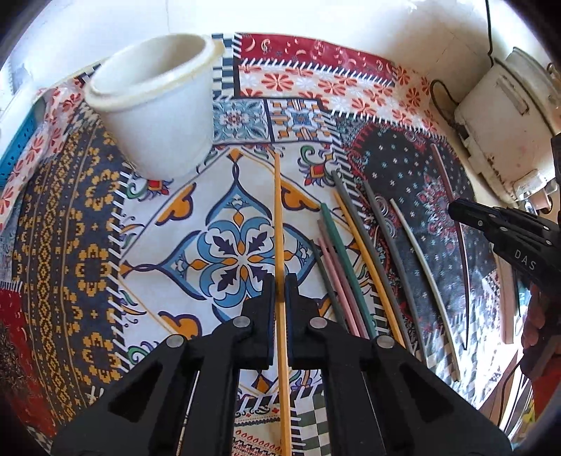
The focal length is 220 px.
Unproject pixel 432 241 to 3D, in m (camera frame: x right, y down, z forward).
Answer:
(0.162, 0.017, 0.188)

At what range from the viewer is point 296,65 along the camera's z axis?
242 mm

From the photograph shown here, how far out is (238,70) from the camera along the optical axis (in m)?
0.223

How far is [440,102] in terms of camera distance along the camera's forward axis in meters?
0.285

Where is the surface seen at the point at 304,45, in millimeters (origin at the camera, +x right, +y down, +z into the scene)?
(32, -250, 219)

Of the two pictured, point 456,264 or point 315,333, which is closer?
point 315,333

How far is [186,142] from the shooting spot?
134 millimetres

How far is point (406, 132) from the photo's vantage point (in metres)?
0.244

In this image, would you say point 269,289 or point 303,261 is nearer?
point 269,289

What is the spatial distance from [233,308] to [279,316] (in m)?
0.035

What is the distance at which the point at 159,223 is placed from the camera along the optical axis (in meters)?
0.145

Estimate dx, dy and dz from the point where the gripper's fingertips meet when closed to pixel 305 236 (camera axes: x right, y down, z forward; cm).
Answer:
(1.9, -2.7, 3.3)

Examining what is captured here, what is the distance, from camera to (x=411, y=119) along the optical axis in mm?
262

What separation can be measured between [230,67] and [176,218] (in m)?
0.216

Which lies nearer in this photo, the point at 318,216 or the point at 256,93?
the point at 318,216

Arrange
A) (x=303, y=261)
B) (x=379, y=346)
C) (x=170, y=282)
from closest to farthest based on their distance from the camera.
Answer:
(x=379, y=346)
(x=170, y=282)
(x=303, y=261)

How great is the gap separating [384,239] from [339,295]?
2.69 inches

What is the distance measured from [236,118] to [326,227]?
0.449 ft

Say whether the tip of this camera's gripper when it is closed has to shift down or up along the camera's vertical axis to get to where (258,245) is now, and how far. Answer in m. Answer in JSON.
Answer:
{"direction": "up", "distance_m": 0.021}

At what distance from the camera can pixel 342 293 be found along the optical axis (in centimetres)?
15.1

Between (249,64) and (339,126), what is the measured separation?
153mm

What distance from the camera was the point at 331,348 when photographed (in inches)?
2.52

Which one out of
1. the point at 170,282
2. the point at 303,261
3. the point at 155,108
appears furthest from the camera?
the point at 303,261

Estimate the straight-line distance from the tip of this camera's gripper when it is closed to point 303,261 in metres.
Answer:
0.032

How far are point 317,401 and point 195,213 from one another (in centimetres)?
17.1

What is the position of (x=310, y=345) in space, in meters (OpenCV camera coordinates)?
(0.011, 0.044, 0.069)

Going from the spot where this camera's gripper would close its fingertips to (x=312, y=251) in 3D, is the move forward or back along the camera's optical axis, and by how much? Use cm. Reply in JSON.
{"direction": "forward", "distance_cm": 3.0}
